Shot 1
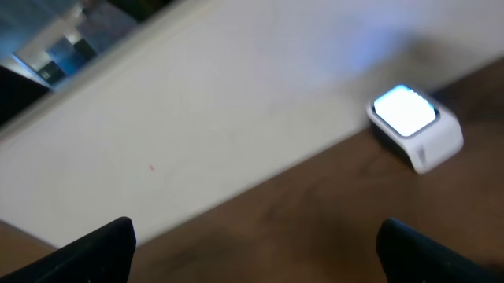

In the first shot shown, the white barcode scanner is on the right.
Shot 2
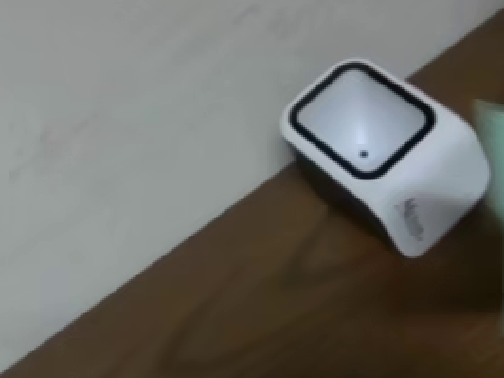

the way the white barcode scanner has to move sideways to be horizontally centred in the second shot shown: left.
